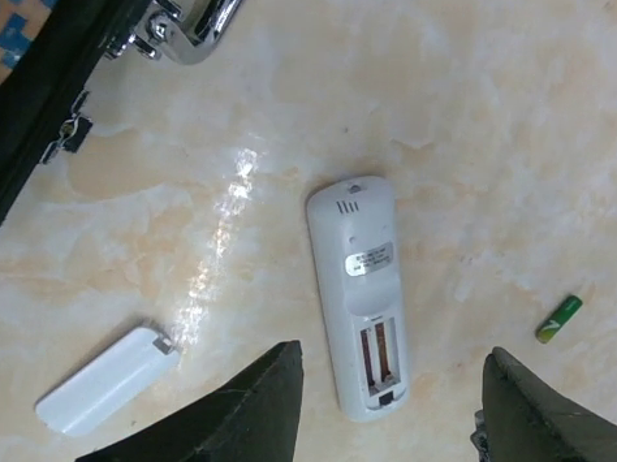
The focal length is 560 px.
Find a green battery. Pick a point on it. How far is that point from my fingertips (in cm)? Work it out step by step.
Where the fingertips would meet: at (387, 361), depth: about 14.9 cm
Green battery: at (572, 303), depth: about 41.9 cm
Ahead = object depth - fingertip depth = 41.9 - 14.9 = 27.0 cm
Right of the fingertips: about 13.7 cm
Down from the fingertips: about -0.7 cm
Straight-line distance = sqrt(ahead^2 + right^2 + down^2) = sqrt(27.0^2 + 13.7^2 + (-0.7)^2) = 30.3 cm
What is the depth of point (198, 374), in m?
0.276
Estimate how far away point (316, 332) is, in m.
0.307
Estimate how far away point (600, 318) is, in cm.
46.4
